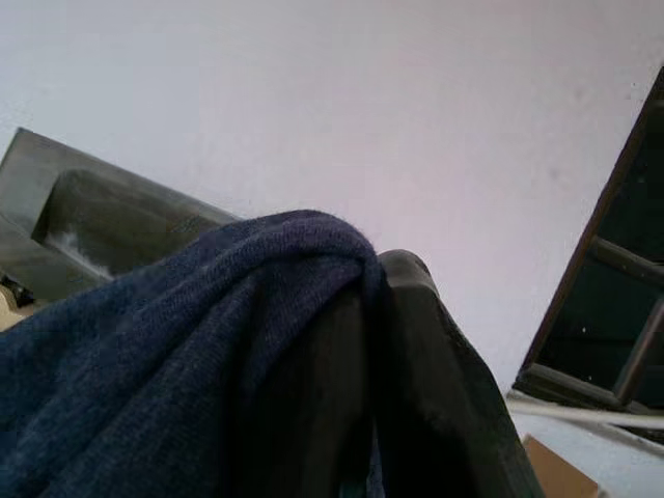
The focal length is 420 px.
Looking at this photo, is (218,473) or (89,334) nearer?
(218,473)

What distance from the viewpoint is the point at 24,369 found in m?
0.081

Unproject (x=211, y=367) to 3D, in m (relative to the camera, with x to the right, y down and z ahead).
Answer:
(-0.018, 0.019, 0.063)

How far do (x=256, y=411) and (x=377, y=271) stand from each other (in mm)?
32

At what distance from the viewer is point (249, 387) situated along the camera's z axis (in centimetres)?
6.4

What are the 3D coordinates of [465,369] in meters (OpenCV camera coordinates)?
(0.020, 0.019, 0.062)

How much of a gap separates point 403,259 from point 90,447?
0.202 ft

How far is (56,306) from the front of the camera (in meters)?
0.087

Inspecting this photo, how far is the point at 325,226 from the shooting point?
78mm

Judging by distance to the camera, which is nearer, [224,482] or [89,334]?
[224,482]

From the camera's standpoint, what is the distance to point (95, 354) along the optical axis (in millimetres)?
72

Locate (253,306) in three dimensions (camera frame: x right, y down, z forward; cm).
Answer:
(-1.3, 1.0, 7.0)

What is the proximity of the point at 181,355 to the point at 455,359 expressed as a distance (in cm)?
4.2

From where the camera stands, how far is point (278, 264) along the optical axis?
0.074 meters

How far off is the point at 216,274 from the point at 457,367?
1.66 inches

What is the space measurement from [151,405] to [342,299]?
32 millimetres

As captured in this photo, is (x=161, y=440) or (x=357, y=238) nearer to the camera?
(x=161, y=440)

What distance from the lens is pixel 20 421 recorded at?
0.248 ft

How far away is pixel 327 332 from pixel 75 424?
1.60 inches

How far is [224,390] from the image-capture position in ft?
0.208

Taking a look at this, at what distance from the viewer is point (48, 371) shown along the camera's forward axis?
0.266 feet
